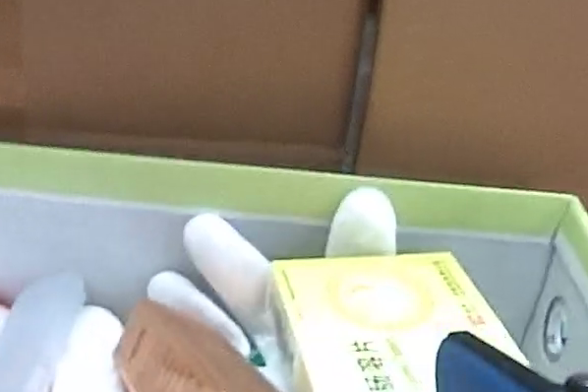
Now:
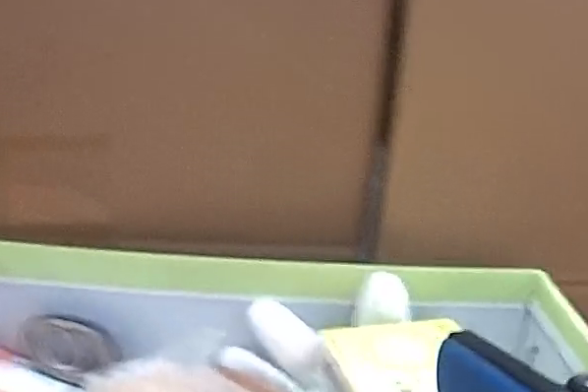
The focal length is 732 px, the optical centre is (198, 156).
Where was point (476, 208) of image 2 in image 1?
[494, 107]
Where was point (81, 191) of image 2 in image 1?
out of view
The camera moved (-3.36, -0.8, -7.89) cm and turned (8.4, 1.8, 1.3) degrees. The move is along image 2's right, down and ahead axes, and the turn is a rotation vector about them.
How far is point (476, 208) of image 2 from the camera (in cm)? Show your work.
Match in image 1: (494, 107)
Lens distortion: too large to triangulate
Estimated depth: about 34.2 cm
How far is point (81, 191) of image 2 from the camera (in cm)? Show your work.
Match in image 1: out of view, so can't triangulate
Estimated depth: about 34.4 cm
